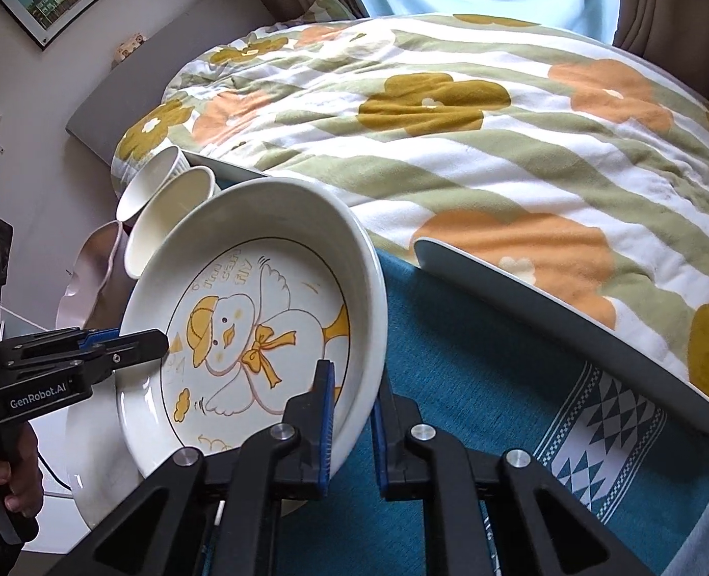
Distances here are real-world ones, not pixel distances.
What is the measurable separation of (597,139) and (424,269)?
456 mm

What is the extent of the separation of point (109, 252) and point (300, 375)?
360mm

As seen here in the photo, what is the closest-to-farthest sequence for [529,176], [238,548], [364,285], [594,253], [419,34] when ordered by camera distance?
1. [238,548]
2. [364,285]
3. [594,253]
4. [529,176]
5. [419,34]

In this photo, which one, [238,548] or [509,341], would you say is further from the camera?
[509,341]

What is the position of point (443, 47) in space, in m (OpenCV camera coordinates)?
(0.227, -0.603, 0.592)

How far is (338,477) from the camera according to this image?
0.496 feet

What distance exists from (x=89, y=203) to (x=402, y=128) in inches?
51.46

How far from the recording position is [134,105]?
0.866m

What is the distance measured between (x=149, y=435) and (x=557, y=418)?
216mm

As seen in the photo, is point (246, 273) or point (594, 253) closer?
point (246, 273)

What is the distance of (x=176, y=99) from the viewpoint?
2.769 feet

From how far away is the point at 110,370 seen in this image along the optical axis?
12.3 centimetres

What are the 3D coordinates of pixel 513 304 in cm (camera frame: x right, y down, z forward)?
(8.1, 0.8, 14.4)

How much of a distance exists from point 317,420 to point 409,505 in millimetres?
100

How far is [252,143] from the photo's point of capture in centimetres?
63.1

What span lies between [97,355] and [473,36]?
3.041 ft

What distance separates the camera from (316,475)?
64 millimetres

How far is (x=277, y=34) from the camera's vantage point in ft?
3.142

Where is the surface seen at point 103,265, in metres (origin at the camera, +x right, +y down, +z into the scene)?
(-0.341, -0.032, 0.324)

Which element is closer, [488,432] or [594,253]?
[488,432]

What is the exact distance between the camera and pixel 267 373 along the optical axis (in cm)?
13.7

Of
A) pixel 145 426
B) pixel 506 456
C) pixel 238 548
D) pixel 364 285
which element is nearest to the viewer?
pixel 238 548

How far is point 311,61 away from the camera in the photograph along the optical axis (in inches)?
29.00
